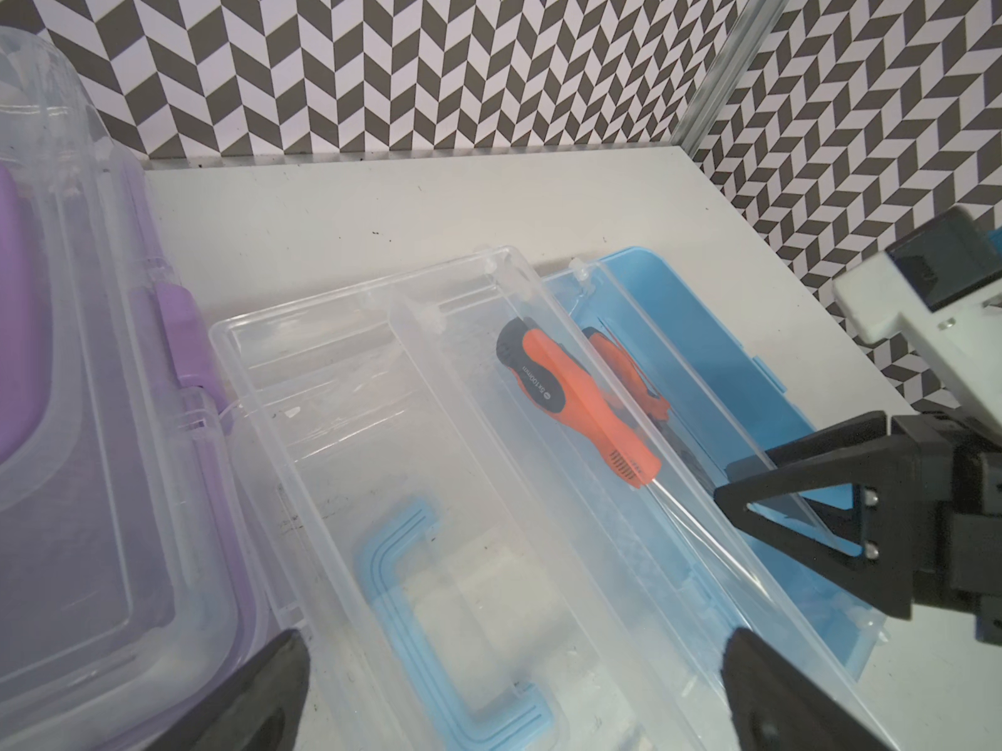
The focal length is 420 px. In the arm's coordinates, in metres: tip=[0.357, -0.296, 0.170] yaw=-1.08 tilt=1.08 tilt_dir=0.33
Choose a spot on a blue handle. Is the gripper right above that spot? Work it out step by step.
Blue handle: at (397, 618)
Going straight down, the gripper lands at: (397, 662)
Error right in the image ≈ -0.002 m
Error up in the image ≈ 0.020 m
Image right, in the arm's axes = (cos(yaw), sin(yaw)) = (cos(-1.08), sin(-1.08)) = (0.471, -0.882)
Image up, in the arm's axes = (-sin(yaw), cos(yaw)) = (0.882, 0.471)
Move = error right × image right + error up × image up = -0.002 × (0.471, -0.882) + 0.020 × (0.882, 0.471) = (0.017, 0.011) m
Target = tip + move = (0.357, -0.296) + (0.017, 0.011) = (0.374, -0.285) m
Distance to move = √(0.017² + 0.011²) = 0.02025 m
Lined up (within 0.02 m)? 0.02025 ≥ 0.02, so no
